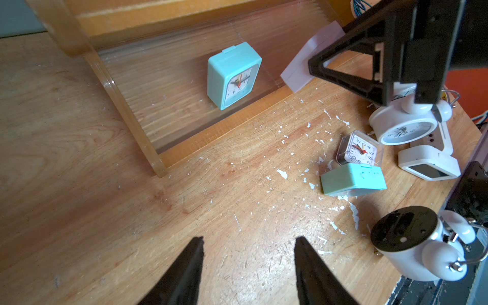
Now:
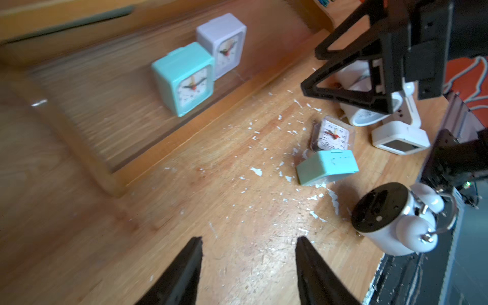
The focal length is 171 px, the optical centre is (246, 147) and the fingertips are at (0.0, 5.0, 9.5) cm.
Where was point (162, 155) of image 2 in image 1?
[201, 145]
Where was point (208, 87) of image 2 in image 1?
[248, 85]
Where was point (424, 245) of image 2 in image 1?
[452, 274]
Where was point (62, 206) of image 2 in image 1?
[109, 177]
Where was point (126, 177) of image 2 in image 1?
[169, 160]
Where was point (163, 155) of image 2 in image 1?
[202, 145]
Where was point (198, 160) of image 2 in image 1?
[229, 154]
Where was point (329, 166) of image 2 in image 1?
[357, 179]
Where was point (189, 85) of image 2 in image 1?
[235, 81]
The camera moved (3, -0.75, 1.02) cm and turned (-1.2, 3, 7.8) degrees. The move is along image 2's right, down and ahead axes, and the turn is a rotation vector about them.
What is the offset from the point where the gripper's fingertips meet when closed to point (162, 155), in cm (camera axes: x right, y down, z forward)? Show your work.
Match in image 1: (201, 145)
Lens distortion: small
With the camera's turn undone = (201, 145) rotated by (1.2, -3, -7.8) degrees = (191, 148)
Shift in x = 191 − 162 = 29 px
Pixels from centre = 191 − 246 = -55 px
Depth = (focal length × move right − pixels from centre × move ahead) ÷ shift = (171 × 3 − (-55) × 1.02) ÷ 29 = (513 − (-56.1)) ÷ 29 = 569.1 ÷ 29 = 19.6 cm
Right of the camera = (x − centre x) × depth ÷ focal length = (162 − 246) × 19.6 ÷ 171 = -9.6 cm
Down from the camera = (y − centre y) × depth ÷ focal length = (155 − 147) × 19.6 ÷ 171 = 0.9 cm
From the fingertips = (right, down, depth) − fingertips = (-9.6, 0.9, 19.6) − (0.0, 5.0, 9.5) = (-9.6, -4.1, 10.1) cm
If I closed now, would that point be between the fingertips? no
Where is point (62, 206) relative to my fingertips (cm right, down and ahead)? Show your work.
Match in image 1: (109, 177)
Lens distortion: small
With the camera's turn undone = (109, 177) rotated by (1.2, -3, -7.8) degrees = (100, 194)
Shift in x = 100 − 62 = 38 px
Pixels from centre = 100 − 246 = -146 px
Depth = (focal length × move right − pixels from centre × move ahead) ÷ shift = (171 × 3 − (-146) × 1.02) ÷ 38 = (513 − (-148.92)) ÷ 38 = 661.92 ÷ 38 = 17.4 cm
Right of the camera ≈ -18.8 cm
Down from the camera ≈ 5.6 cm
From the fingertips = (right, down, depth) − fingertips = (-18.8, 5.6, 17.4) − (0.0, 5.0, 9.5) = (-18.8, 0.6, 7.9) cm
If I closed now, would that point be between the fingertips? no
